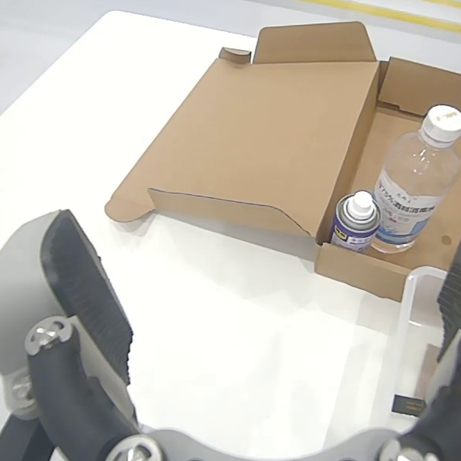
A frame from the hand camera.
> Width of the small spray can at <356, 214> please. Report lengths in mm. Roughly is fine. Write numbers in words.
forty-one millimetres
